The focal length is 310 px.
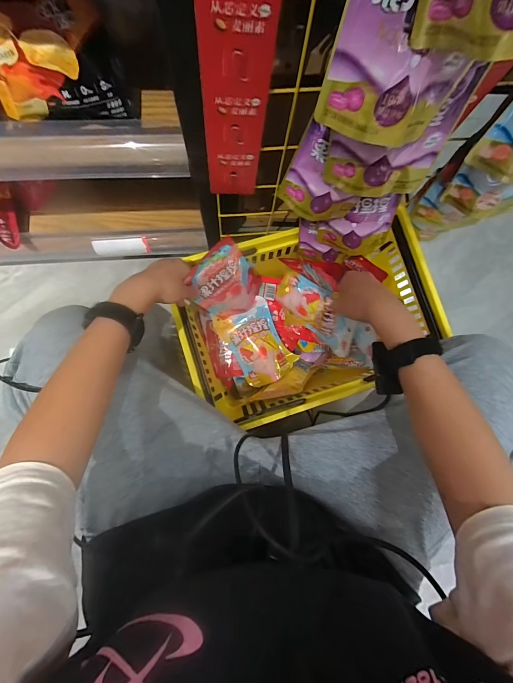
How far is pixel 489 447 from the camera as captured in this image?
28.2 cm

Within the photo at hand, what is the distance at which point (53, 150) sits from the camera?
0.38 m

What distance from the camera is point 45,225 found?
0.61 meters

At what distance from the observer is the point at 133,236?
0.62m

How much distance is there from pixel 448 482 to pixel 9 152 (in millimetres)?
611

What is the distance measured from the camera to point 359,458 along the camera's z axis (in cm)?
39.3

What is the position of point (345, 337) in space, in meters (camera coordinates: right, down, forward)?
(0.145, -0.006, 0.507)

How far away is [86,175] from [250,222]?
0.32m

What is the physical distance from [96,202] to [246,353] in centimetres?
45.8

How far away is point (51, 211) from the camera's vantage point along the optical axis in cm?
63.7

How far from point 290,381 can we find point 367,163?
39.0 cm

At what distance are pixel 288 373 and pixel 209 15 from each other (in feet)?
1.66

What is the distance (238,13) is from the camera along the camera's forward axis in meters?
0.22

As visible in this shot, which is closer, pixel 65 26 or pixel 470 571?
pixel 470 571

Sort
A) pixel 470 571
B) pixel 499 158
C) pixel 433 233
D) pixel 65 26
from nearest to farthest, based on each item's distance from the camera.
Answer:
pixel 470 571, pixel 65 26, pixel 499 158, pixel 433 233

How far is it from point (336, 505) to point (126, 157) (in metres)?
0.51

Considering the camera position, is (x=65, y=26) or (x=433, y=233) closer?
(x=65, y=26)

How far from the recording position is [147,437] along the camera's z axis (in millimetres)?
397

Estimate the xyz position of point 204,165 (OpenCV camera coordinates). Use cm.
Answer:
(-6.4, -21.9, 38.4)

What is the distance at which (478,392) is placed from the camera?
380 mm

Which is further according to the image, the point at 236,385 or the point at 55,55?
the point at 236,385

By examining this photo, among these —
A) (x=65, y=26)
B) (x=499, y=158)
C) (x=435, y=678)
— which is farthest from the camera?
(x=499, y=158)

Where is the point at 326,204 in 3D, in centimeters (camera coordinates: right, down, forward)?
(8.7, -17.1, 38.5)
